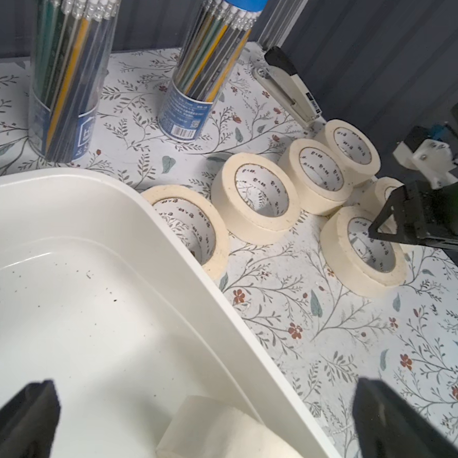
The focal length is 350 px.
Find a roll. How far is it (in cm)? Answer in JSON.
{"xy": [186, 209], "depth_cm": 39.7}
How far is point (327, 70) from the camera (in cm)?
71.9
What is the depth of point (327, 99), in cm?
73.7
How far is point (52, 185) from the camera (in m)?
0.28
